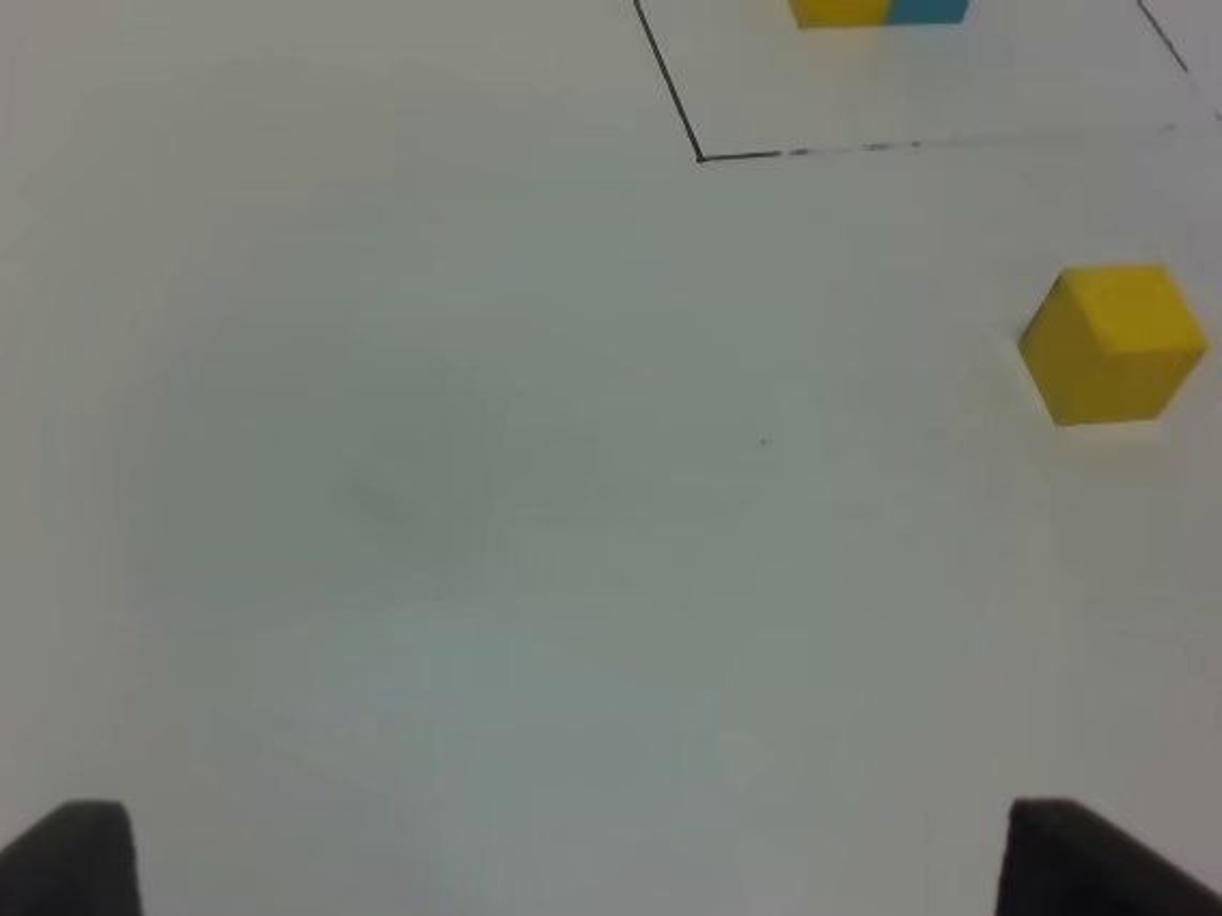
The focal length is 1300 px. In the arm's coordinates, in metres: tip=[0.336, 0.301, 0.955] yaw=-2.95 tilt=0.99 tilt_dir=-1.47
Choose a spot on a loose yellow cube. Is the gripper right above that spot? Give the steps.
Loose yellow cube: pixel (1113, 341)
Going straight down, the gripper lands: below the picture
Error right in the picture: about 0.212 m
Error up in the picture: about 0.244 m
Picture right, in the arm's axes = (cos(yaw), sin(yaw)) = (cos(-2.95), sin(-2.95)) = (-0.982, -0.190)
Picture up, in the arm's axes = (-sin(yaw), cos(yaw)) = (0.190, -0.982)
Move = error right * picture right + error up * picture up = 0.212 * (-0.982, -0.190) + 0.244 * (0.190, -0.982) = (-0.162, -0.280) m
Target = tip + move = (0.336, 0.301) + (-0.162, -0.280) = (0.174, 0.021) m
Distance to move = sqrt((-0.162)^2 + (-0.280)^2) = 0.323 m
Lined up (within 0.02 m)? 0.323 >= 0.02, so no
